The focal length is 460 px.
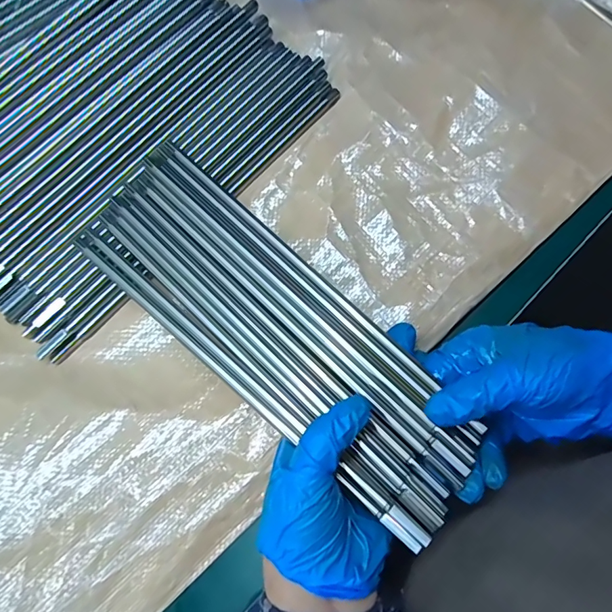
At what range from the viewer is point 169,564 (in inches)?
10.74

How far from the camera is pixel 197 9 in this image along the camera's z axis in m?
0.348

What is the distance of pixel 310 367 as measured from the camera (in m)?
0.269

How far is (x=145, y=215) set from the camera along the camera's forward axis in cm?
31.2

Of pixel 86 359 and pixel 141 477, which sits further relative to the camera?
pixel 86 359

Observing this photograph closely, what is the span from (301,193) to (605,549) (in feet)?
0.882

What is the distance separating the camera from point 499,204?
1.068ft

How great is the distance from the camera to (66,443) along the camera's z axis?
283 millimetres

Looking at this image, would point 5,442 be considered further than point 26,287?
No

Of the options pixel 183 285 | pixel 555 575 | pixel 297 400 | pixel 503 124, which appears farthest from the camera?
pixel 503 124

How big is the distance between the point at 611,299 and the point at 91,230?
1015mm

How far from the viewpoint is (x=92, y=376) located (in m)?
0.303

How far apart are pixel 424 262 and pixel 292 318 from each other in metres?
0.106

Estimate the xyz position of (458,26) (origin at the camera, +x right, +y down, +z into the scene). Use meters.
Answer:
(0.120, -0.220, 0.361)

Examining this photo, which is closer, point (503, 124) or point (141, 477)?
point (141, 477)

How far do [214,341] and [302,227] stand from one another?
0.349ft

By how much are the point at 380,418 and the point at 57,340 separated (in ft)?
0.708

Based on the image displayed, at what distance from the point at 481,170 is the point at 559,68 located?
10.9 centimetres

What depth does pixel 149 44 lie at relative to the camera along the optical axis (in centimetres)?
34.4

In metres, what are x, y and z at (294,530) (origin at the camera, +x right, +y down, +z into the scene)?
(-0.005, 0.106, 0.217)

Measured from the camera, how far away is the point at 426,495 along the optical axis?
9.49 inches

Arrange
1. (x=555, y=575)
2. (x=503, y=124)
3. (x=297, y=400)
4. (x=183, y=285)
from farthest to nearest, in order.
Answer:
1. (x=503, y=124)
2. (x=183, y=285)
3. (x=297, y=400)
4. (x=555, y=575)

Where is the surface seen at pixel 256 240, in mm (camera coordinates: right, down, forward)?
(-32, -43, 301)
